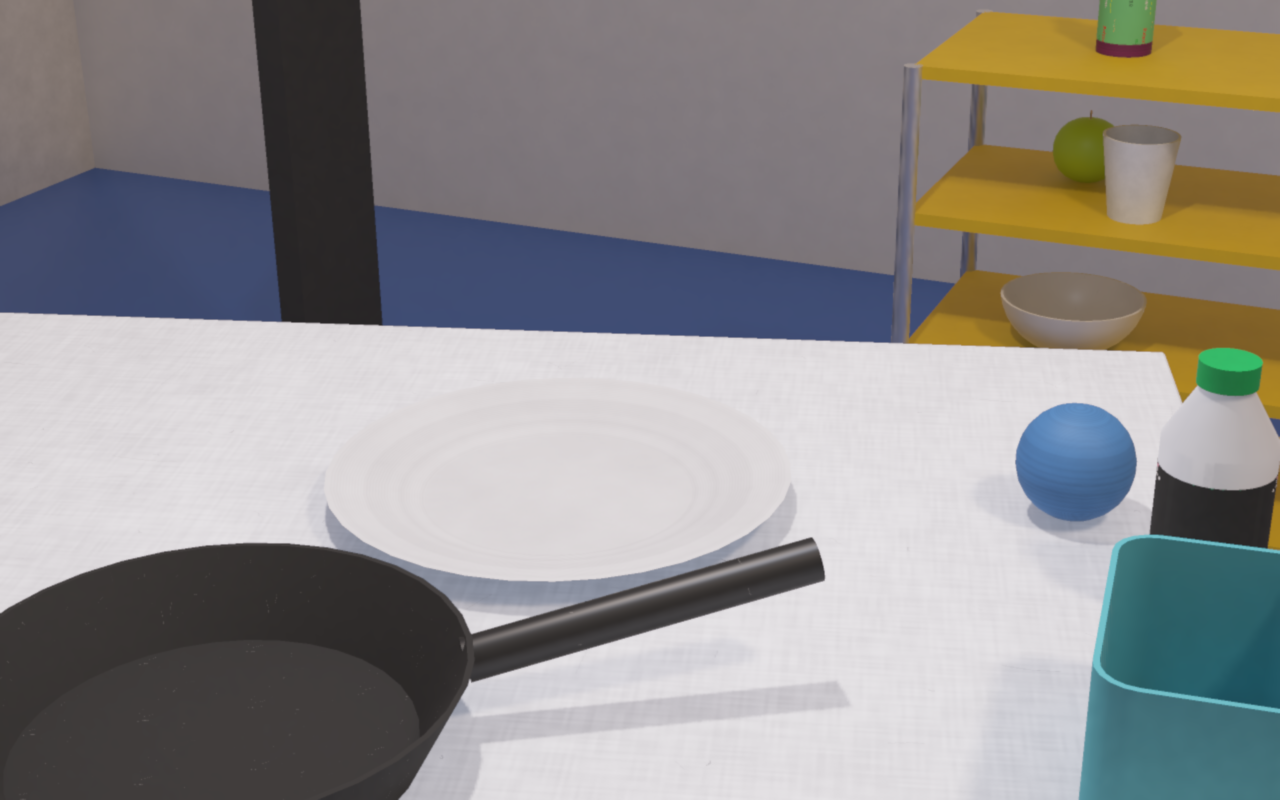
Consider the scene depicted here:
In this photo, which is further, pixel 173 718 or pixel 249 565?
pixel 249 565

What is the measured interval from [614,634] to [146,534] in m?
0.329

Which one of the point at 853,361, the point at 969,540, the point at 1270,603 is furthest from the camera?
the point at 853,361

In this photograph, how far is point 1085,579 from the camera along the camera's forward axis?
0.998 metres

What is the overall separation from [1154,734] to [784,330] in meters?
3.054

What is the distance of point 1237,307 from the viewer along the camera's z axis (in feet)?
7.812

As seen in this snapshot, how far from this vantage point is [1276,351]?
224.5 cm

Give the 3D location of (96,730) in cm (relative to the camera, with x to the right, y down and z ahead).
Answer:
(-25.2, 15.3, 86.9)

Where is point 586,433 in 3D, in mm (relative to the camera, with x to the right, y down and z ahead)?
(-33, 21, 1165)

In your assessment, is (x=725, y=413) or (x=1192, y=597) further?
(x=725, y=413)

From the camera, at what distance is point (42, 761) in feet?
2.776

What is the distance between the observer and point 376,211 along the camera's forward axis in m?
4.533

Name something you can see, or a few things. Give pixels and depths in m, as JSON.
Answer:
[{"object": "ball", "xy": [1076, 462], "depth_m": 1.021}]

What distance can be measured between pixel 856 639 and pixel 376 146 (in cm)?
371.7

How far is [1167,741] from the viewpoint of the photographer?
0.745 m

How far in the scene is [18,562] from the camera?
3.373 ft

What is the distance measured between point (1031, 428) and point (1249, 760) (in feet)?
1.096

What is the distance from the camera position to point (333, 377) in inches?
49.75
